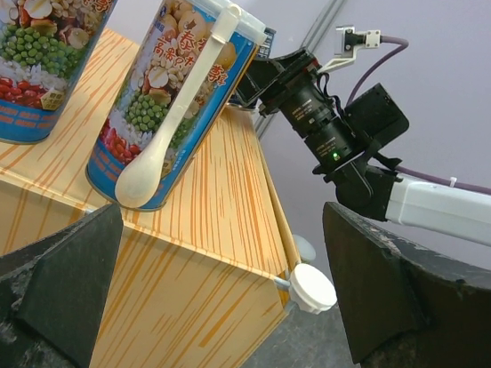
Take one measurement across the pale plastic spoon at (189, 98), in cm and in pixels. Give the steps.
Real span ≈ 13.3 cm
Edges: (124, 205), (241, 15)
Span in pixels = √((241 - 124)² + (205 - 15)²) = 223 px
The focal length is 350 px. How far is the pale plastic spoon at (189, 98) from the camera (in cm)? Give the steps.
Distance from the camera = focal length × real span / span in pixels = 350 × 13.3 / 223 = 20.9 cm
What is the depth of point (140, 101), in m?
0.208
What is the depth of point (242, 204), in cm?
32.1
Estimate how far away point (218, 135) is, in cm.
42.3
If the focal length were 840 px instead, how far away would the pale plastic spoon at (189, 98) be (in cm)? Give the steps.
Distance from the camera = focal length × real span / span in pixels = 840 × 13.3 / 223 = 50.1 cm
